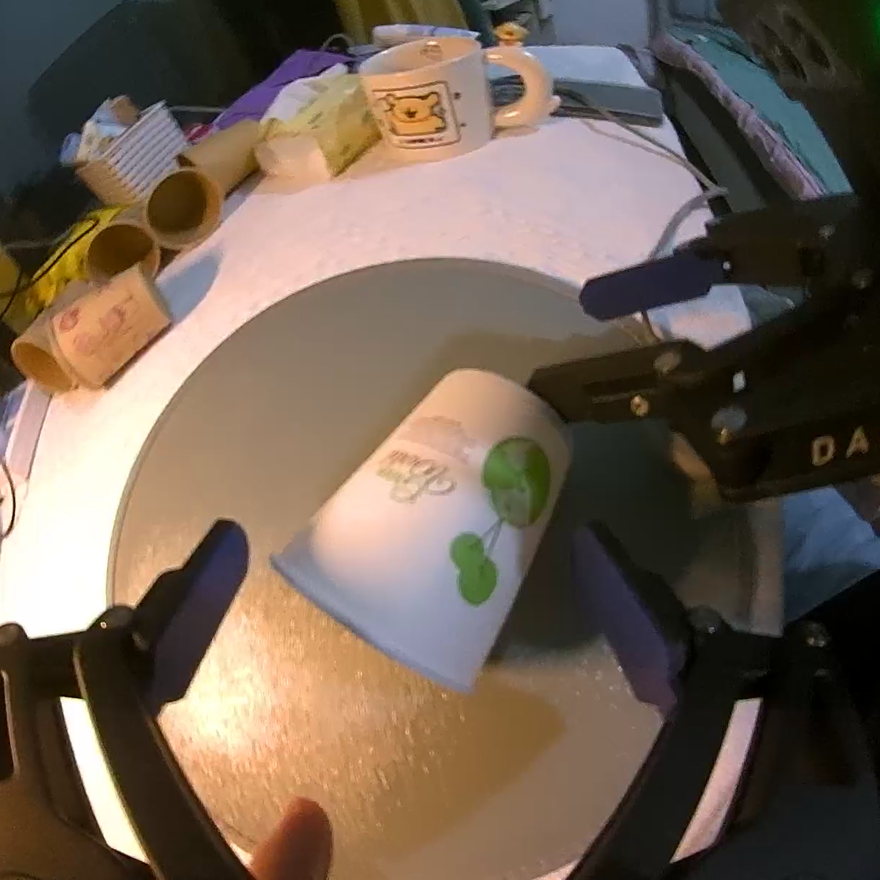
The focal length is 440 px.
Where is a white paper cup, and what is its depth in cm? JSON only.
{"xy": [439, 520], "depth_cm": 10.3}
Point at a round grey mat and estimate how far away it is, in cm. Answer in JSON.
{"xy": [295, 376], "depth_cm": 22.6}
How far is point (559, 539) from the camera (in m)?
0.151
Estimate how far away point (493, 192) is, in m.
0.266
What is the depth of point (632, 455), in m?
0.157
